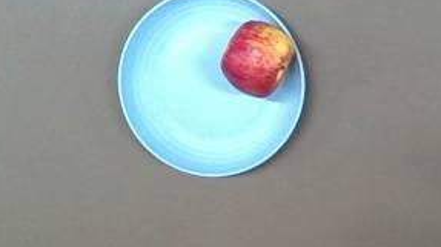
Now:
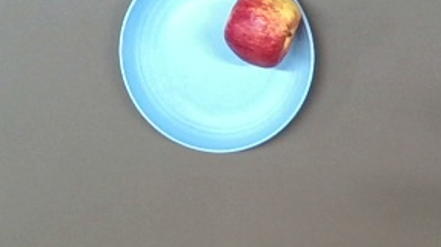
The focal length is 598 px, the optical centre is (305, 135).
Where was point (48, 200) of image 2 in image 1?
[35, 214]
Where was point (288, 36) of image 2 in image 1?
[281, 68]
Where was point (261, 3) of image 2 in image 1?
[258, 36]
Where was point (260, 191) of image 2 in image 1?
[244, 216]
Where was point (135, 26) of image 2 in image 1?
[136, 51]
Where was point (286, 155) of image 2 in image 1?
[271, 183]
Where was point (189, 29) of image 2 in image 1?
[187, 57]
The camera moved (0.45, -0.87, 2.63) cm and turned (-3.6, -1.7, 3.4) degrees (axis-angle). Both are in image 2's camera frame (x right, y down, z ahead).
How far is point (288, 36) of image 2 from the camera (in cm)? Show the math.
Match in image 1: (281, 68)
Lens distortion: small
Without the rotation = (281, 68) rotated by (3.6, 1.7, -3.4) degrees = (294, 31)
Disparity in x = 294 - 288 = 6 px, too small to triangulate
Estimated depth ≈ 55.5 cm
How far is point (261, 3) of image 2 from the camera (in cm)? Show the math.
Match in image 1: (258, 36)
Lens distortion: small
Without the rotation = (258, 36) rotated by (3.6, 1.7, -3.4) degrees = (268, 0)
Disparity in x = 268 - 261 = 7 px, too small to triangulate
Estimated depth ≈ 53.9 cm
